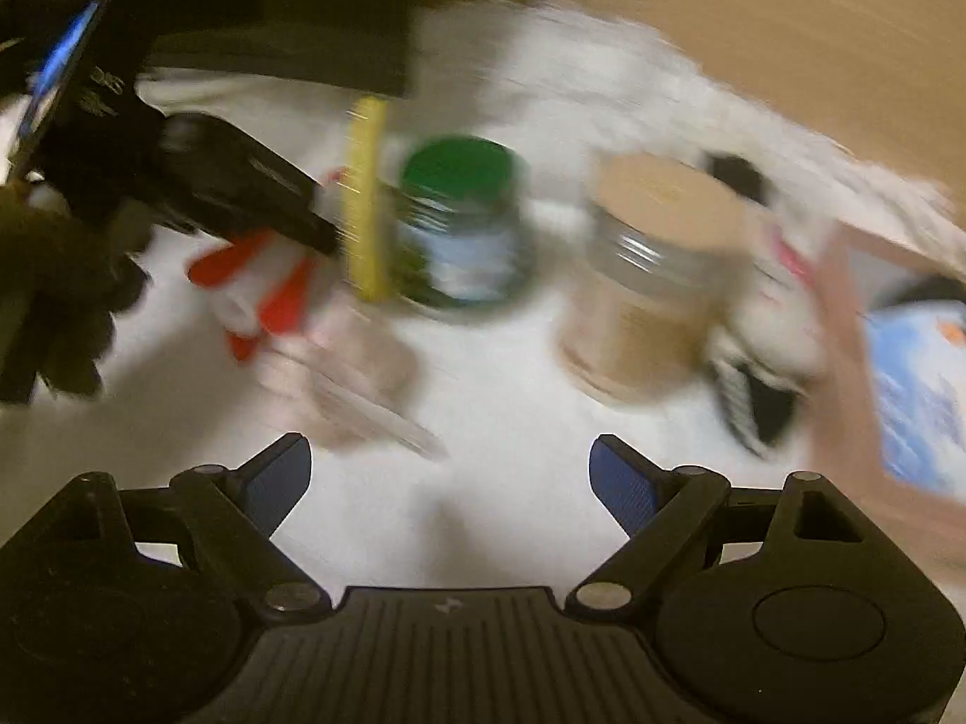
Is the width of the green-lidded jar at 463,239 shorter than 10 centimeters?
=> yes
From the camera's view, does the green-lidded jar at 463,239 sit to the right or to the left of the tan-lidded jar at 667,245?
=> left
